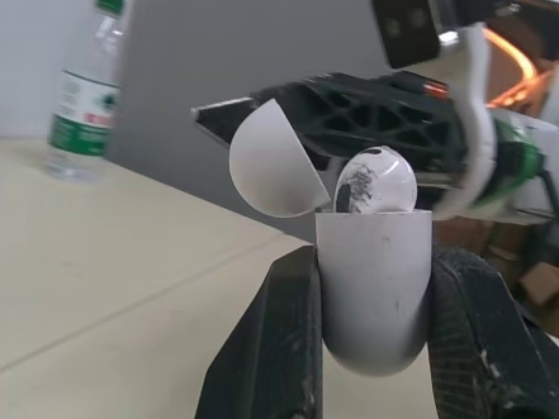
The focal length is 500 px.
What's the actual width across the white earbud? Report lengths in centimeters. Digits only. -> 1.4
how far is the lid from the white earbud in real life
Report lengths in centimeters. Digits only. -> 2.8
